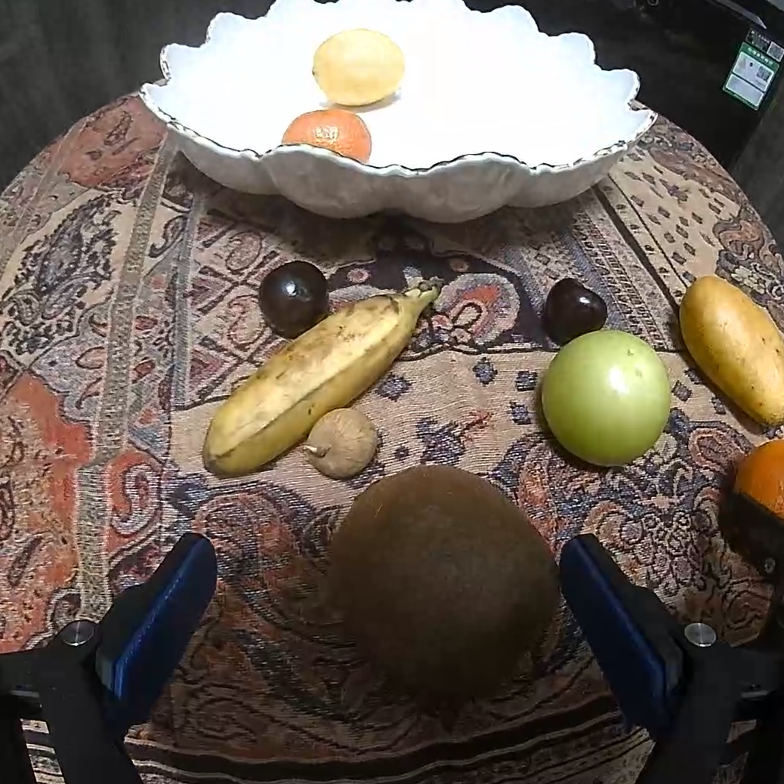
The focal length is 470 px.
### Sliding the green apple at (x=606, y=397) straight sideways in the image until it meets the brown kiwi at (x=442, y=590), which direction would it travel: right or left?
left

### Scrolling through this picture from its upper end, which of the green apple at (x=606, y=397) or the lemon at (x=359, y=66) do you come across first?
the lemon

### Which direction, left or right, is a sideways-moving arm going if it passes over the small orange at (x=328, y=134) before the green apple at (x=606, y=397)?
right

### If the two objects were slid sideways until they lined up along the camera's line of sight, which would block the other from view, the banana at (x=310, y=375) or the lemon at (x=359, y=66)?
the banana

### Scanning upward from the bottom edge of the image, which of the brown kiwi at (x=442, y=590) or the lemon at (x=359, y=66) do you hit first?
the brown kiwi

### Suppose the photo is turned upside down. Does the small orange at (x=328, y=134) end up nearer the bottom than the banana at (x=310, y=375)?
yes

